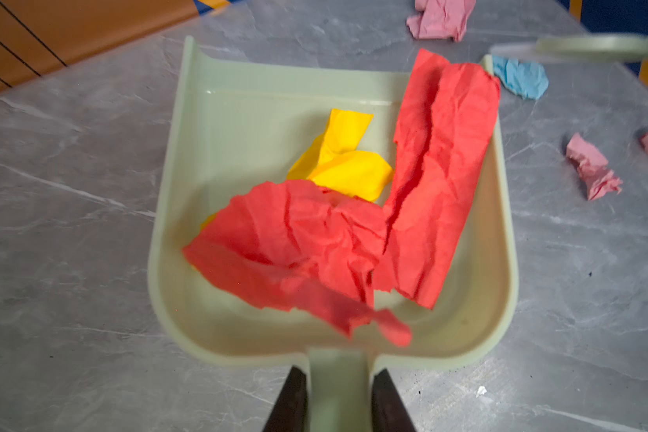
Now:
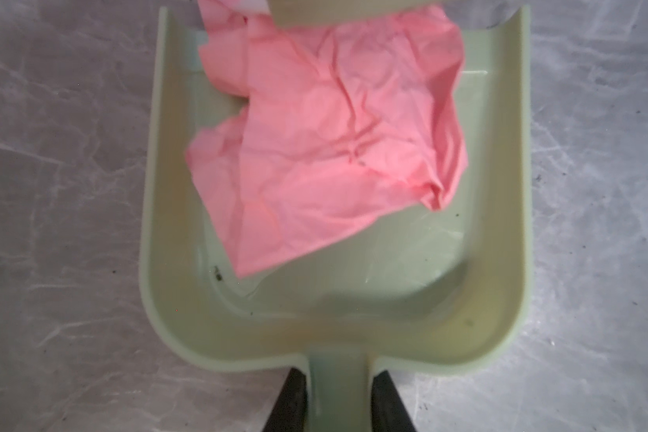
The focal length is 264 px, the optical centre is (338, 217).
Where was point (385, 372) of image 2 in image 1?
on the gripper
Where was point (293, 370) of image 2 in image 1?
on the gripper
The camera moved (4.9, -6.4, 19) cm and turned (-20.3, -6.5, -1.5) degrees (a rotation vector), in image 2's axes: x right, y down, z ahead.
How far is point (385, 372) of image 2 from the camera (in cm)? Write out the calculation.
In image 1: it moves with the camera, so can't triangulate
Depth by eye: about 8.0 cm
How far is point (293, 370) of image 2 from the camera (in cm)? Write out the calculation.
In image 1: it moves with the camera, so can't triangulate
Depth by eye: about 8.1 cm
